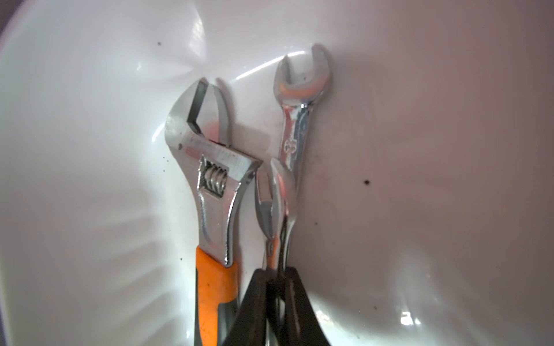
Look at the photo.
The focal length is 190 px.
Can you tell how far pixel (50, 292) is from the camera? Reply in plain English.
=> Around 8 centimetres.
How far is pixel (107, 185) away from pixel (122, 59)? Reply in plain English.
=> It's about 6 centimetres.
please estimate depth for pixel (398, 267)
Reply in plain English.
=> It's roughly 8 centimetres from the lens.
